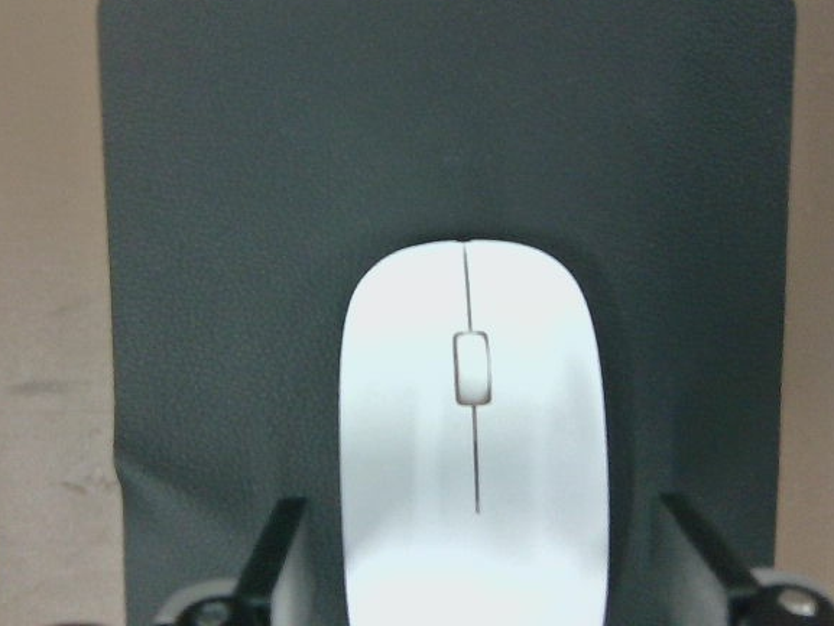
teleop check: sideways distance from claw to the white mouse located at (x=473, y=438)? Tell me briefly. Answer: Approximately 0.2 cm left.
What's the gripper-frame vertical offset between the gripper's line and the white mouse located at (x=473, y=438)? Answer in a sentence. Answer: Offset is 2.5 cm up.
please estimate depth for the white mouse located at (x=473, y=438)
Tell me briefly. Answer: Looks like 14.3 cm.
